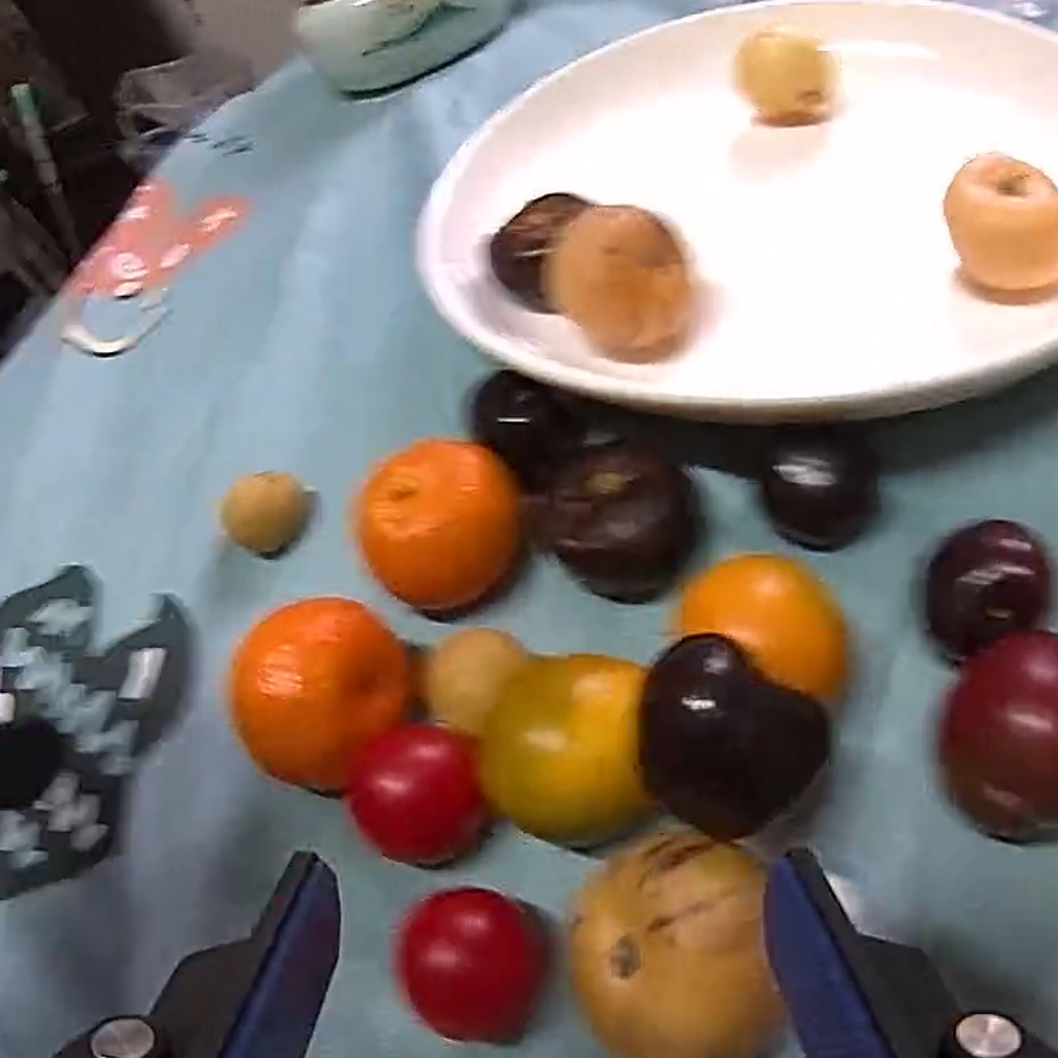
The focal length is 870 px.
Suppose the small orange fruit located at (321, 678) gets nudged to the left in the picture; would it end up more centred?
no
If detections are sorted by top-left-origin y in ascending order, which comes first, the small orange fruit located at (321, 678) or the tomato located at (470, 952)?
the small orange fruit
